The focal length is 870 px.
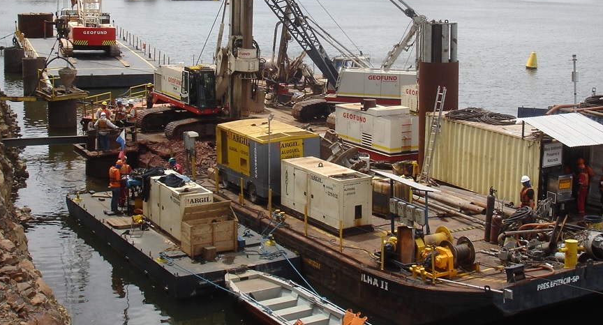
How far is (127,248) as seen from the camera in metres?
22.5

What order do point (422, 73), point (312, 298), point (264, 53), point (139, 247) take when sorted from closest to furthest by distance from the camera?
point (312, 298)
point (139, 247)
point (422, 73)
point (264, 53)

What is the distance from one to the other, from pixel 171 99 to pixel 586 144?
18.9 meters

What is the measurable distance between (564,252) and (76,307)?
1108 centimetres

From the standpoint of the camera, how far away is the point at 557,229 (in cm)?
1838

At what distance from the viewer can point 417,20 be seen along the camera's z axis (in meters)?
40.8

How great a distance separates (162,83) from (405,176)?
1424 centimetres

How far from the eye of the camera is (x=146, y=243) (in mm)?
22177

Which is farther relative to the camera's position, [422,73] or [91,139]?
[91,139]

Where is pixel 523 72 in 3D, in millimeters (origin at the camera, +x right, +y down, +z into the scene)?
(17378, -7068, 68281)

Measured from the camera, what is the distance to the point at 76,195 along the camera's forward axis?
88.0 ft

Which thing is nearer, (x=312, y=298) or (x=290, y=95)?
(x=312, y=298)

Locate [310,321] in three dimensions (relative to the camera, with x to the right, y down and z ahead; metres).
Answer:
(0.18, 3.26, 17.85)

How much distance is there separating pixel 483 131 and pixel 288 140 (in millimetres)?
5209

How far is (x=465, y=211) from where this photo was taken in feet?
73.1

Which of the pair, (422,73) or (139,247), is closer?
(139,247)

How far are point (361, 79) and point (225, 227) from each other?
16942 millimetres

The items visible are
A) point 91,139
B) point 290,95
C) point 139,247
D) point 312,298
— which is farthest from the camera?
point 290,95

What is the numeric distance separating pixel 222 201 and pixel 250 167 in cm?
227

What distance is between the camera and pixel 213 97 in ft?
109

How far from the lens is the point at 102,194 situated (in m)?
26.6

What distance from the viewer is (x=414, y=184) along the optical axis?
19.6 m

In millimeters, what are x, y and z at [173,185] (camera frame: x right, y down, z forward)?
(-3305, 585, 22452)
